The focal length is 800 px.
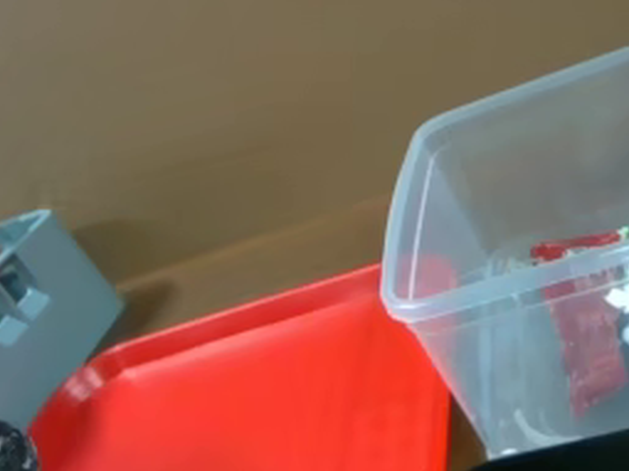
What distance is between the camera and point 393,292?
305mm

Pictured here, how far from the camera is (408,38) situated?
0.58 metres

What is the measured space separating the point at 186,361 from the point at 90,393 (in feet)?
0.25

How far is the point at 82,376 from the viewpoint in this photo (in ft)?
1.93

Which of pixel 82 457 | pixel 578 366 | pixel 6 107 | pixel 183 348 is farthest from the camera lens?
pixel 6 107

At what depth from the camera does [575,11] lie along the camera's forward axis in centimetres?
54.5

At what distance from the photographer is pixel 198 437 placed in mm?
474

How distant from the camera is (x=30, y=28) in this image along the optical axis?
0.64m

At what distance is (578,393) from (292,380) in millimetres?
214

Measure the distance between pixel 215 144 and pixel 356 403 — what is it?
30.0cm

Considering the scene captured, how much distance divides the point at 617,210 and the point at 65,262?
43.1cm

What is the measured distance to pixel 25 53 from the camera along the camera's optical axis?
2.149 feet

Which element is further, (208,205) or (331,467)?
(208,205)

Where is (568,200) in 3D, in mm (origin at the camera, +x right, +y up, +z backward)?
(144, 19, -439)

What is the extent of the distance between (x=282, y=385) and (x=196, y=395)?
6.7 centimetres

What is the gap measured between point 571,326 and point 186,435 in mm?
274

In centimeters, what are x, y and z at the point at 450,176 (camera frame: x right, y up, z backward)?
(7.4, 3.2, -42.3)

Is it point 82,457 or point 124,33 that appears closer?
point 82,457

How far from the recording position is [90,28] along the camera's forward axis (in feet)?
2.07

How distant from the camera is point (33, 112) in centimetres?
68.2

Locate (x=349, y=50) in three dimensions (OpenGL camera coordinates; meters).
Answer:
(0.027, 0.139, -0.597)

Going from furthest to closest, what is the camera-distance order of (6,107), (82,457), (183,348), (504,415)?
(6,107)
(183,348)
(82,457)
(504,415)

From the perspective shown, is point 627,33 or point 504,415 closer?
point 504,415
